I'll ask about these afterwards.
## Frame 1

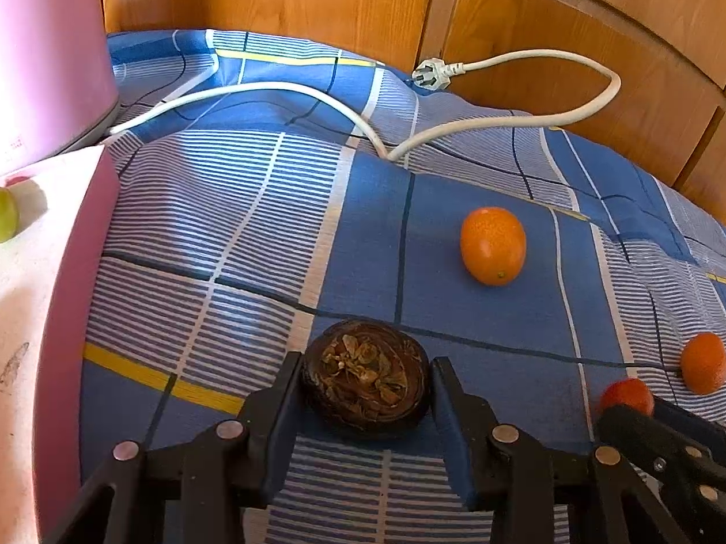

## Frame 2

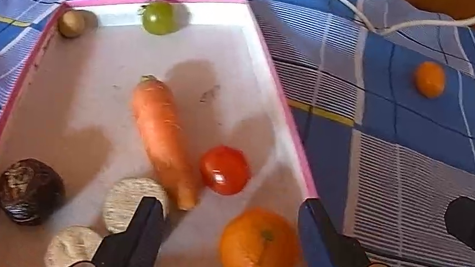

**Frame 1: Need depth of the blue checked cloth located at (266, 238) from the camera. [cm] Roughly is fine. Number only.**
16

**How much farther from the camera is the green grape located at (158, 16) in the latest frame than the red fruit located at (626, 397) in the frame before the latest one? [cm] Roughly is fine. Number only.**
18

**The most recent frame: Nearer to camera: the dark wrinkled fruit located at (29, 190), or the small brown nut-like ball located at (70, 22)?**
dark wrinkled fruit

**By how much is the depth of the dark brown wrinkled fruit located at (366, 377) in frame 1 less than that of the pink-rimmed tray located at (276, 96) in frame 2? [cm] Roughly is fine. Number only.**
13

